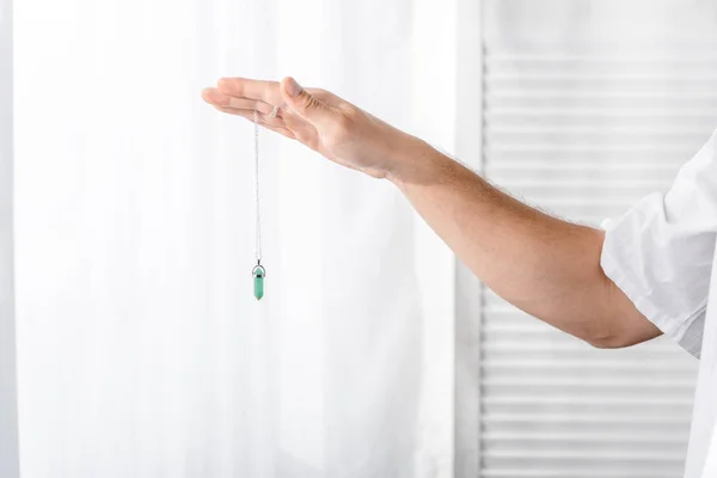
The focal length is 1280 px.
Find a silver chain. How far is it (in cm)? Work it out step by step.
Pixel: (257, 189)
Endpoints: (255, 110), (258, 263)
Apparent size = √((258 − 255)² + (263 − 110)²) = 153 px
Physical size ≈ 14.5 cm
Depth = focal length × physical size / apparent size = 1280 × 14.5 / 153 = 121.3 cm
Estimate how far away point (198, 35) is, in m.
1.21
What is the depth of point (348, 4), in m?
1.26
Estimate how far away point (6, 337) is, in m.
1.09
